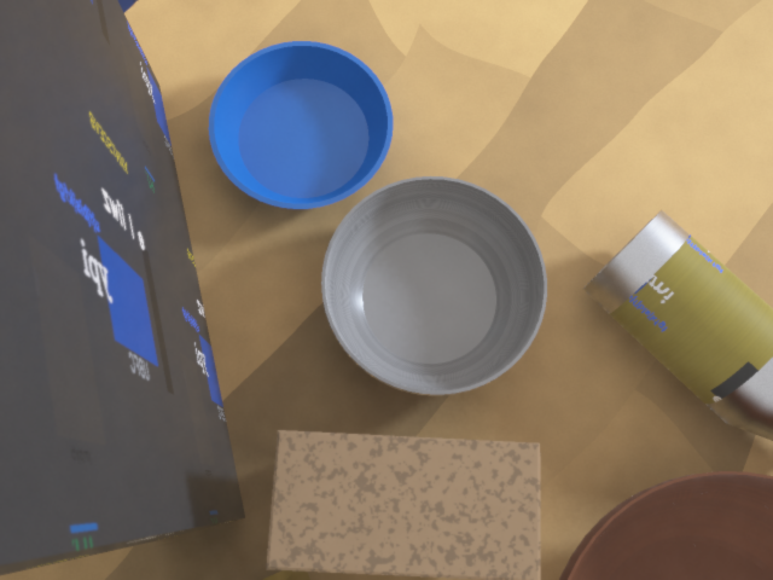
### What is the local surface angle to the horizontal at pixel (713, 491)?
57 degrees.

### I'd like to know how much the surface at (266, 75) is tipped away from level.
58 degrees.

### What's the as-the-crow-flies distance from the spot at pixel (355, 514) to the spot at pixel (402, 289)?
141 mm.

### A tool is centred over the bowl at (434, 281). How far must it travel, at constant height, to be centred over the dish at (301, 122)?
95 mm.

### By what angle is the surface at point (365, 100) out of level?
57 degrees.

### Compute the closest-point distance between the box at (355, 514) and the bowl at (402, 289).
22 mm.

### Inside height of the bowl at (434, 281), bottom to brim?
26 mm.

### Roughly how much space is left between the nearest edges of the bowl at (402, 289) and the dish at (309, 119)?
10 mm.

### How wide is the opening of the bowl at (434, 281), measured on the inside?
89 mm.

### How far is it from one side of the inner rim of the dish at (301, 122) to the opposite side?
77 mm.

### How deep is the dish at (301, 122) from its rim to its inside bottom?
15 mm.

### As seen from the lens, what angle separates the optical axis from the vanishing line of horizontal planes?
75 degrees.

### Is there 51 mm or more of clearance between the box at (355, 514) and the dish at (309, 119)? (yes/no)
Yes.

